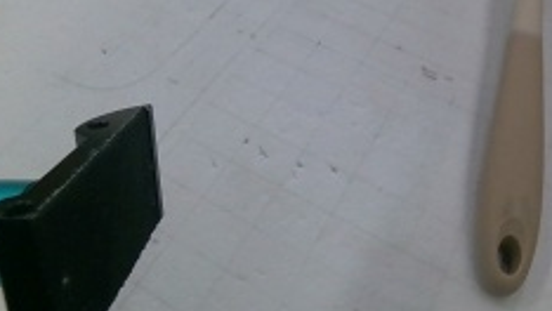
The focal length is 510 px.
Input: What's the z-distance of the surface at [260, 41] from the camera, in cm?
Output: 25 cm, roughly.
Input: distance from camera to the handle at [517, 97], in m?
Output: Somewhere near 0.21 m.
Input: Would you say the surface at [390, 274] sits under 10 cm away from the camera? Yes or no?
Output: No
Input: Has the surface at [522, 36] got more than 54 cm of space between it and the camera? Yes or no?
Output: No
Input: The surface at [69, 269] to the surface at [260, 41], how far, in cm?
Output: I get 20 cm.
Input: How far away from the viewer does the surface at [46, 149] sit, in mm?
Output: The camera is 220 mm from the surface at [46, 149].
